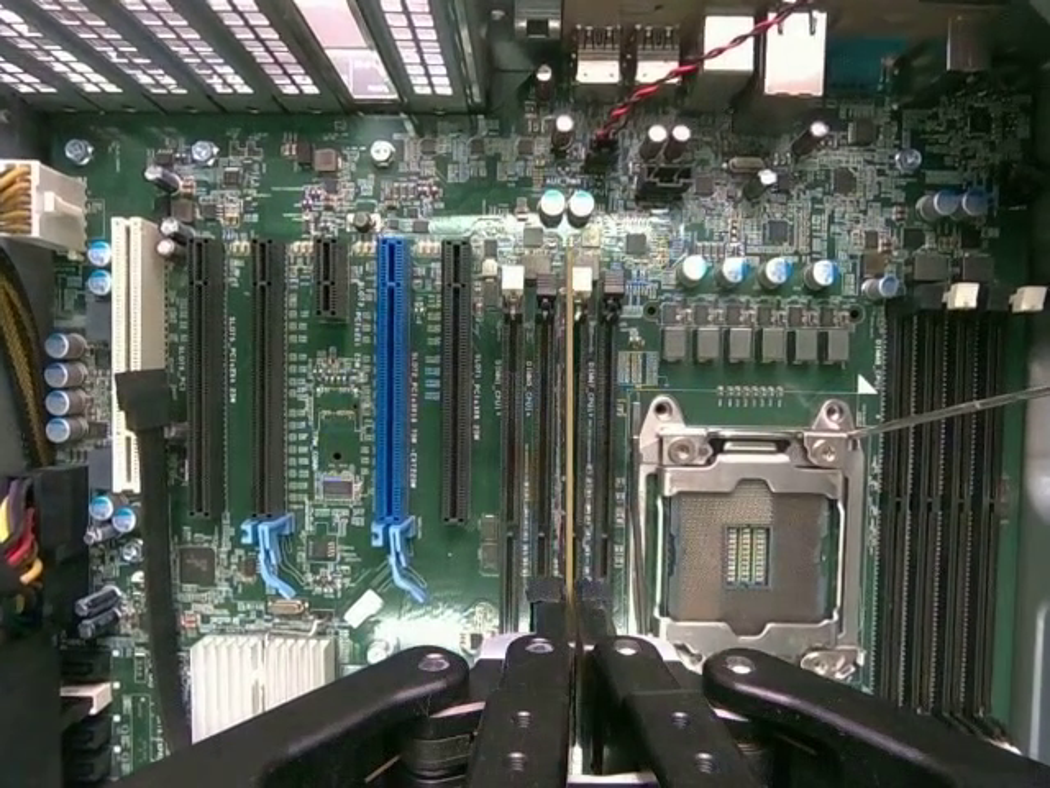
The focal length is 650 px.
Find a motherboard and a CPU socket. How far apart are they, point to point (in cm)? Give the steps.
Motherboard: at (476, 361), depth ≈ 21.3 cm
CPU socket: at (748, 516), depth ≈ 21.0 cm
Difference in the image plane ≈ 10.2 cm
Depth difference = 21.3 - 21.0 = 0.3 cm
Straight-line distance = sqrt(difference in the image plane^2 + depth difference^2) = sqrt(10.2^2 + 0.3^2) = 10.2 cm
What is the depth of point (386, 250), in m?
0.203
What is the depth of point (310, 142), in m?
0.211
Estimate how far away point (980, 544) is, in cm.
21.0
